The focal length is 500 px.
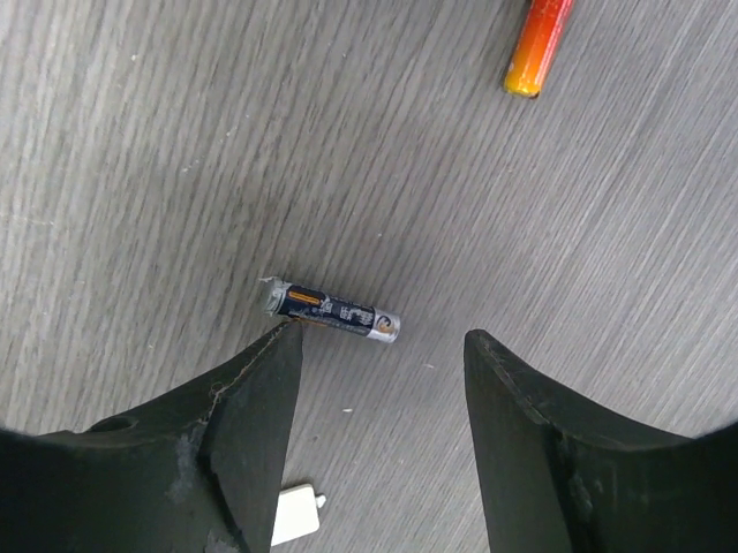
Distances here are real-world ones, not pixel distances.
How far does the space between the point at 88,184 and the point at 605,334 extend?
18.4cm

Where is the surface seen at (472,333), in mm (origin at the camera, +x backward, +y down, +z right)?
(-138, 16, 29)

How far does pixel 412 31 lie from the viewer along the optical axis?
12.7 centimetres

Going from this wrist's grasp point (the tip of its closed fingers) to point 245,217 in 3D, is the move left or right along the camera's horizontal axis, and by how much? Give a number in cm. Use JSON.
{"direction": "left", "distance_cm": 3.6}

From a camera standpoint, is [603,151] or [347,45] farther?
[603,151]

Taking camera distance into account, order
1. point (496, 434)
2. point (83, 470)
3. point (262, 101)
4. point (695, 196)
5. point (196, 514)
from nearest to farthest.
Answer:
point (83, 470) < point (196, 514) < point (496, 434) < point (262, 101) < point (695, 196)

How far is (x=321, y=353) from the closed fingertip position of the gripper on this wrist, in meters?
0.022

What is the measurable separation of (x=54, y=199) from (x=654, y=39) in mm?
172

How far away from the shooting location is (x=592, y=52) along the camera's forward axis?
0.472ft

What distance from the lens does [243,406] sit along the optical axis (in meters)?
0.091

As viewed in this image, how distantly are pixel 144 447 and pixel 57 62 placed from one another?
94mm

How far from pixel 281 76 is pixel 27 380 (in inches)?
4.10

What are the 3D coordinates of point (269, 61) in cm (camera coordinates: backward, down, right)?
(-12.0, -5.1, -2.4)

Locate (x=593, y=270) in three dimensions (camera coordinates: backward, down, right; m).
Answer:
(-0.180, -0.002, 0.083)

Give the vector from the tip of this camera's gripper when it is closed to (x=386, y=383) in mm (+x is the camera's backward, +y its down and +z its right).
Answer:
(-23, 19, 3)

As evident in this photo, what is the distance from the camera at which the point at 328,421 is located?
0.171 metres

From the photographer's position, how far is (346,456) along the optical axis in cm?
18.1

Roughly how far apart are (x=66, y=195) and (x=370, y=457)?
0.426 ft

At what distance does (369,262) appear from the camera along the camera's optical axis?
0.151m

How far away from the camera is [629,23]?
0.471 ft

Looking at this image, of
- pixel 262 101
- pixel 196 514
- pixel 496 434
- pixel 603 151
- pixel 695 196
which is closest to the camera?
pixel 196 514

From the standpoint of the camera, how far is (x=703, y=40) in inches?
6.04

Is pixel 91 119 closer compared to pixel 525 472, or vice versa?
pixel 525 472

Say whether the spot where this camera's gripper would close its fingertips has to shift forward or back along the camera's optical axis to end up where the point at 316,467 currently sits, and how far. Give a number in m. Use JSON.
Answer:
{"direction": "forward", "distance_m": 0.029}

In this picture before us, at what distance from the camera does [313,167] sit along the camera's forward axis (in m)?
0.134

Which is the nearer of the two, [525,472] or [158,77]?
[525,472]

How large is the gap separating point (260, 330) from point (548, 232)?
0.099m
